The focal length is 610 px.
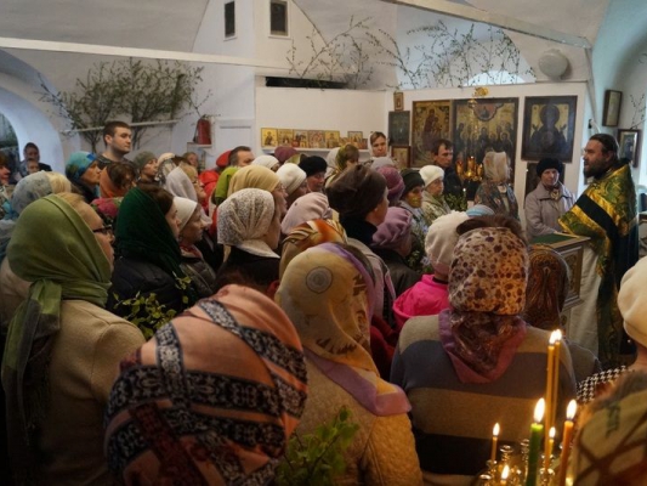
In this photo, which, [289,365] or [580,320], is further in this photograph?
[580,320]

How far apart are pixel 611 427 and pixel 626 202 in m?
4.42

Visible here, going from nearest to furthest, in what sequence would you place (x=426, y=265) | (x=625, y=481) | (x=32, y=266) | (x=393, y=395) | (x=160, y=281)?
(x=625, y=481), (x=393, y=395), (x=32, y=266), (x=160, y=281), (x=426, y=265)

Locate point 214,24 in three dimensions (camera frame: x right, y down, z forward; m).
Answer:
(-2.00, -3.99, 11.16)

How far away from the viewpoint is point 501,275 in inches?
71.8

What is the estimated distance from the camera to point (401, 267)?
327 centimetres

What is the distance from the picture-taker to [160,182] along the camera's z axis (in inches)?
250

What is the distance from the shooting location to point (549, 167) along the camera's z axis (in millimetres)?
6111

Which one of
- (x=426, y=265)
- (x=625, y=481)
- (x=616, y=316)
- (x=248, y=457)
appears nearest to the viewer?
(x=625, y=481)

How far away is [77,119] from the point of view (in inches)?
411

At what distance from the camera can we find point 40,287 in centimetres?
202

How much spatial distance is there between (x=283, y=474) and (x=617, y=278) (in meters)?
4.19

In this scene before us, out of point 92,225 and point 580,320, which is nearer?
point 92,225

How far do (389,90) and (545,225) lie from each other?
4963 mm

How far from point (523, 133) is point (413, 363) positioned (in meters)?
6.96

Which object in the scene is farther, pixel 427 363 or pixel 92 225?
pixel 92 225

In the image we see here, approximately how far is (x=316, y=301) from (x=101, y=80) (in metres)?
10.3

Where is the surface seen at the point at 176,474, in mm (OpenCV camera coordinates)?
(-272, 428, 1128)

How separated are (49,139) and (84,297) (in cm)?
998

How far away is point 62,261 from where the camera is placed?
80.7 inches

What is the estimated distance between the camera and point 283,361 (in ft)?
3.93

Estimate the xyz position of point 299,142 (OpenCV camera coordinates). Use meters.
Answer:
(-0.39, -1.62, 9.83)

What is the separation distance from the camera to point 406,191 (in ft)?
15.6
